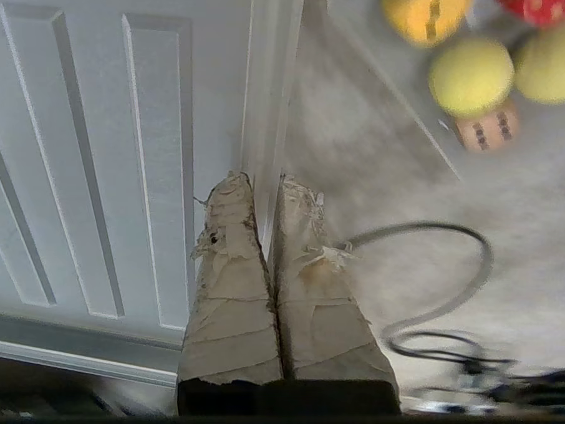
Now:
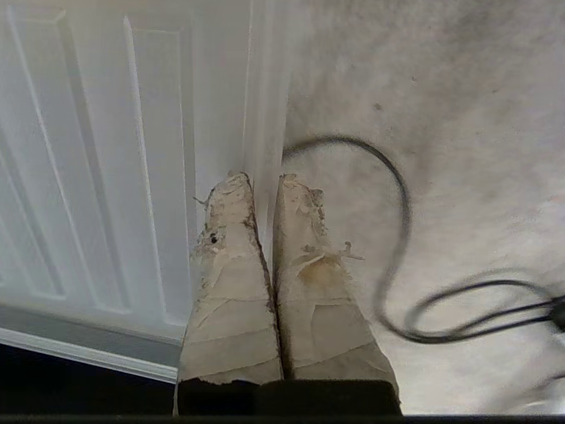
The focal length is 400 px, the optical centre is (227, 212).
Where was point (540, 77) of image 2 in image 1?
out of view
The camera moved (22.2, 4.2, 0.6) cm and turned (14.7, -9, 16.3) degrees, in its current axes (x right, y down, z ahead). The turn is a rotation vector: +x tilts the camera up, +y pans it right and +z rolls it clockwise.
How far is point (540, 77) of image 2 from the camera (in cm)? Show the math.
Same point in image 1: out of view, so can't triangulate
Depth by eye: about 39.3 cm
